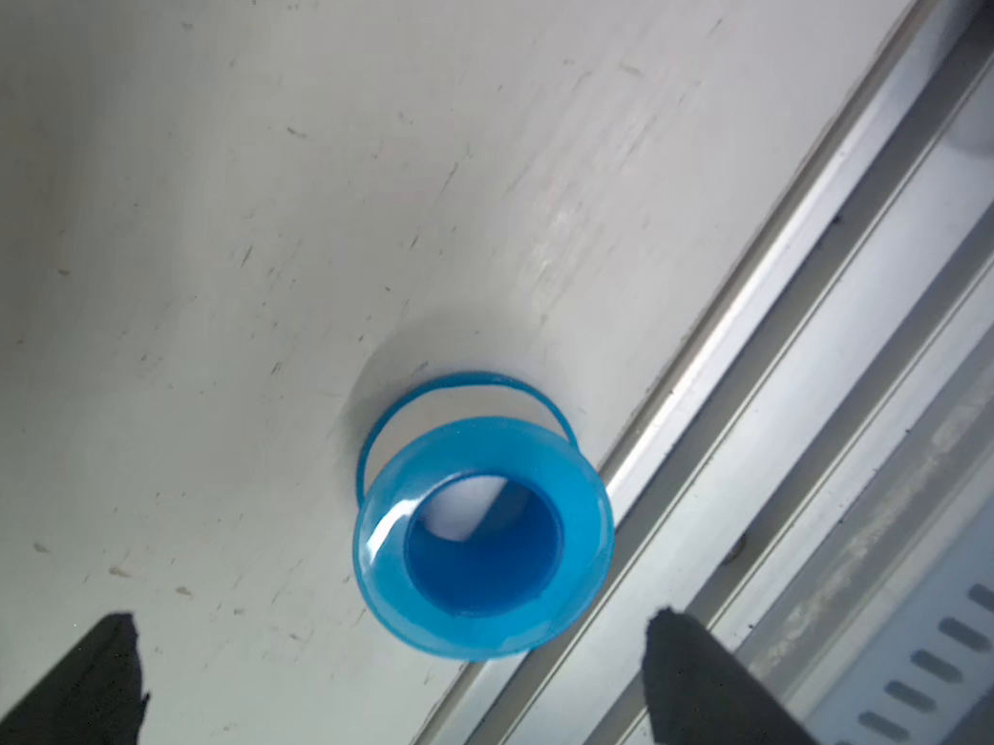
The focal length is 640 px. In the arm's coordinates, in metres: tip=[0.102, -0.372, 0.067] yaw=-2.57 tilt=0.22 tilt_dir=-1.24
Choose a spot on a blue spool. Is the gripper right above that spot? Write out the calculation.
Blue spool: at (477, 587)
Where the gripper would land: (407, 511)
Error right in the picture: about 0.016 m
Error up in the picture: about -0.022 m
Picture right, in the arm's axes = (cos(yaw), sin(yaw)) = (cos(-2.57), sin(-2.57)) = (-0.841, -0.541)
Picture up, in the arm's axes = (-sin(yaw), cos(yaw)) = (0.541, -0.841)
Move = error right * picture right + error up * picture up = 0.016 * (-0.841, -0.541) + (-0.022) * (0.541, -0.841) = (-0.025, 0.010) m
Goal = tip + move = (0.102, -0.372) + (-0.025, 0.010) = (0.077, -0.362) m
Length of the move = sqrt((-0.025)^2 + 0.010^2) = 0.027 m
Lined up (within 0.02 m)? 0.027 >= 0.02, so no
